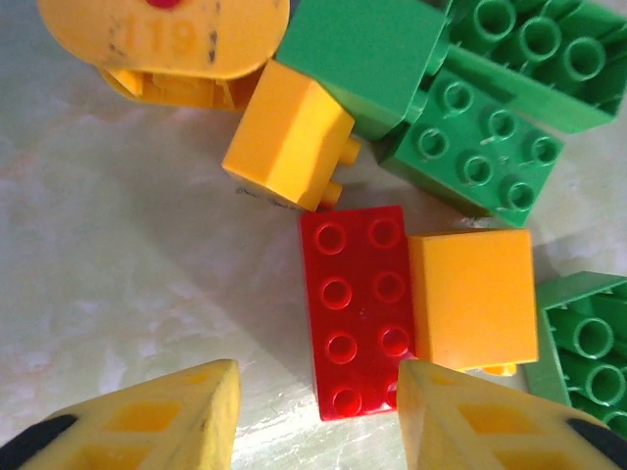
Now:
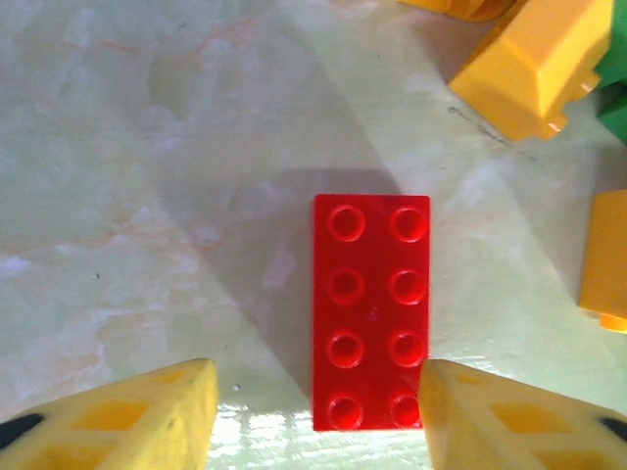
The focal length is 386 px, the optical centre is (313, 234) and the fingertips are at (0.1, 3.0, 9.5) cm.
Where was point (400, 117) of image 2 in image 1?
[190, 211]
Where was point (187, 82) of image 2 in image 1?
out of view
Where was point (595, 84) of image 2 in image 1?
[359, 146]
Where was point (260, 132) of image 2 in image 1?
[63, 254]
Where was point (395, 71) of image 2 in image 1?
[177, 169]
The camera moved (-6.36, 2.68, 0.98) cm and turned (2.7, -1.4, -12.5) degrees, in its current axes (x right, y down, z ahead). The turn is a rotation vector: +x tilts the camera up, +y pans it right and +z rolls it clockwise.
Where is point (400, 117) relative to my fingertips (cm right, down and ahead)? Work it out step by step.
Same point in image 1: (190, 211)
Lens distortion: small
Without the rotation = (190, 211) rotated by (-2.7, 1.4, 12.5) degrees = (206, 204)
Shift in x = 206 - 400 = -194 px
Pixels from centre = 206 - 313 = -107 px
Depth = (focal length * move right - pixels from centre * move ahead) / shift = (386 * (-6.36) - (-107) * 0.98) / (-194) = (-2454.96 - (-104.86)) / (-194) = -2350.1 / (-194) = 12.1 cm
Right of the camera = (x - centre x) * depth / focal length = (400 - 313) * 12.1 / 386 = 2.7 cm
Down from the camera = (y - centre y) * depth / focal length = (117 - 234) * 12.1 / 386 = -3.7 cm
Offset = (right, down, depth) - fingertips = (2.7, -3.7, 12.1) - (0.1, 3.0, 9.5) = (2.6, -6.7, 2.6) cm
Between the fingers? no
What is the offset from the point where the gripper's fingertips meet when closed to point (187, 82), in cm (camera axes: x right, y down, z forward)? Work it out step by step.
Same point in image 1: out of view, so can't triangulate
Depth ≈ 11.7 cm
Right of the camera = (x - centre x) * depth / focal length = (187 - 313) * 11.7 / 386 = -3.8 cm
Down from the camera = (y - centre y) * depth / focal length = (82 - 234) * 11.7 / 386 = -4.6 cm
Offset = (right, down, depth) - fingertips = (-3.8, -4.6, 11.7) - (0.1, 3.0, 9.5) = (-3.9, -7.6, 2.2) cm
Between the fingers? no
